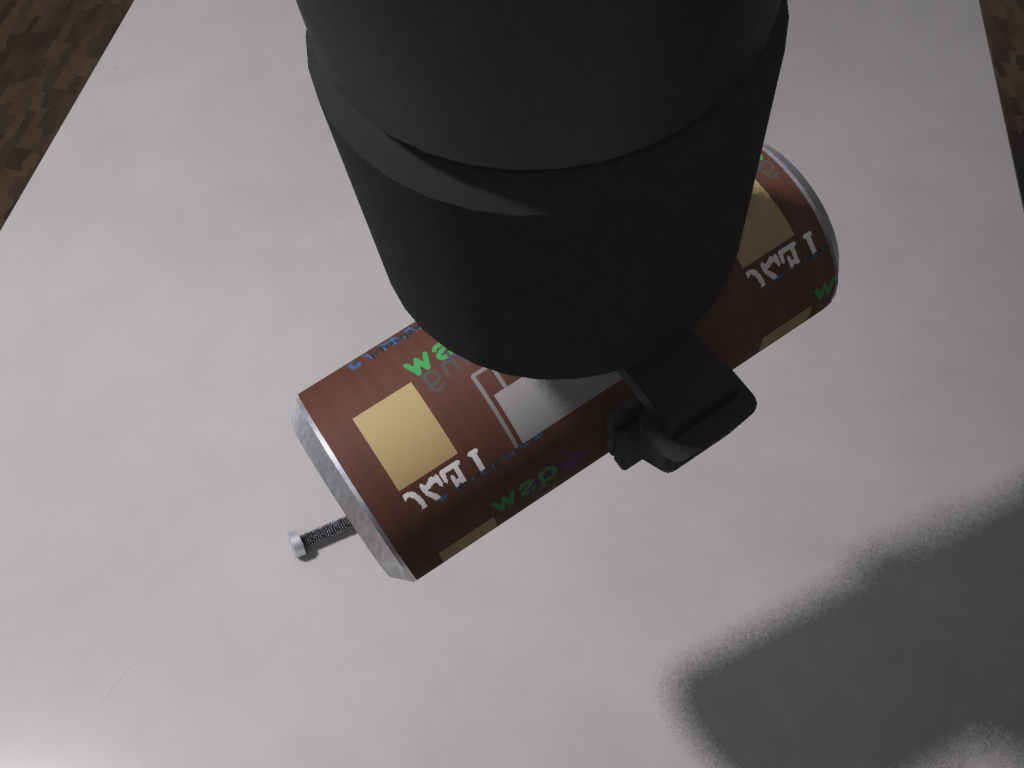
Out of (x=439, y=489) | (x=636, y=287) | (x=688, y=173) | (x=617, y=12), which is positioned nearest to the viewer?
(x=617, y=12)

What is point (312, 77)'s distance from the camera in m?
0.148

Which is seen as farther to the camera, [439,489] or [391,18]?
[439,489]

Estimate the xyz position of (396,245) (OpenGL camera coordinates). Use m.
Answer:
(-0.018, 0.022, -0.162)

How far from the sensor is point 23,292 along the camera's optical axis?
499 mm

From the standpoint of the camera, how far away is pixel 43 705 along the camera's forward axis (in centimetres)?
38.8

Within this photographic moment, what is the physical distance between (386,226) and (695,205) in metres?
0.047

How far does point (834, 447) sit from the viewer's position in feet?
1.556

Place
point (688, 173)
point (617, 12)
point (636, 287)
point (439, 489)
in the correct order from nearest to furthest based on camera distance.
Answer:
point (617, 12), point (688, 173), point (636, 287), point (439, 489)

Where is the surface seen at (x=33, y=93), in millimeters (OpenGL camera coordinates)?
(-726, 441, -1546)

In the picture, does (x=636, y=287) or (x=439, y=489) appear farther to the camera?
(x=439, y=489)

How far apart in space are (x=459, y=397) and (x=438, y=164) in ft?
0.312

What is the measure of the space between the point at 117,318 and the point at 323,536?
0.530 ft

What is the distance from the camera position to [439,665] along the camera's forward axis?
0.405 meters

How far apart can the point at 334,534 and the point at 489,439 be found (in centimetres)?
22.2

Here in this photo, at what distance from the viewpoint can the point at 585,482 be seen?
0.456 meters

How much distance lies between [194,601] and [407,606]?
8.6cm

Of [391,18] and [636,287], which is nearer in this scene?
[391,18]

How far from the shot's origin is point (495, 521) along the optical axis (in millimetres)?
239

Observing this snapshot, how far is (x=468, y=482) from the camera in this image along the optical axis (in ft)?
0.743

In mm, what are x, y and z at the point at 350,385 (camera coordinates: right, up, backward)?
(-37, 0, -231)

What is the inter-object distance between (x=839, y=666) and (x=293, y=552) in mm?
229

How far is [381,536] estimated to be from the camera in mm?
223
